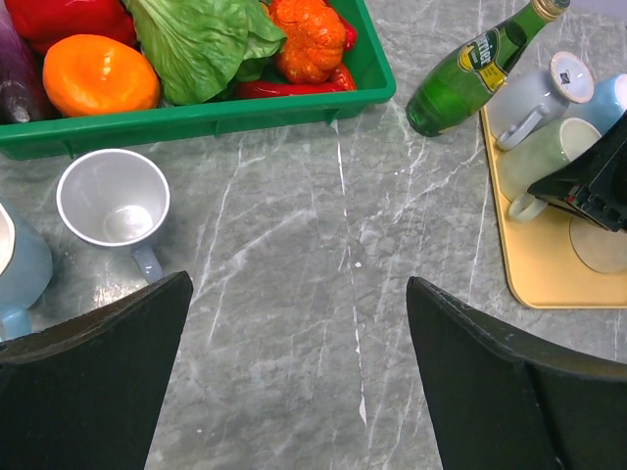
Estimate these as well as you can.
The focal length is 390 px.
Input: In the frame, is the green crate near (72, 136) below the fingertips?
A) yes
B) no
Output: B
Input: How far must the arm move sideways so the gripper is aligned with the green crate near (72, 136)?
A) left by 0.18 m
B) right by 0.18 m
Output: A
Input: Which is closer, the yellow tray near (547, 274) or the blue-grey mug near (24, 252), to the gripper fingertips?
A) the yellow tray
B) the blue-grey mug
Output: B
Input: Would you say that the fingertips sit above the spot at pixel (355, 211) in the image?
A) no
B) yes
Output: A
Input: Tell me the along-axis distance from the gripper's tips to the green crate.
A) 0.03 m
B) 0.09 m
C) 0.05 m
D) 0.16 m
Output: D
